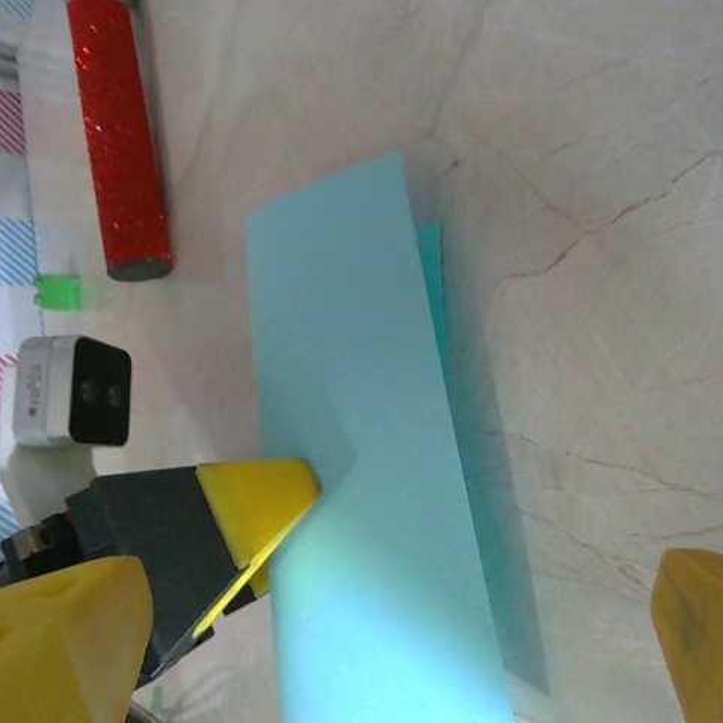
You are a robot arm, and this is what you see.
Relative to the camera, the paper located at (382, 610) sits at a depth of 203mm.
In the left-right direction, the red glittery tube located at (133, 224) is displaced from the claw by 161mm left.
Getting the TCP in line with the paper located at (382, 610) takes 4mm left and 93mm down.
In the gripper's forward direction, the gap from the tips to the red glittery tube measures 296mm.
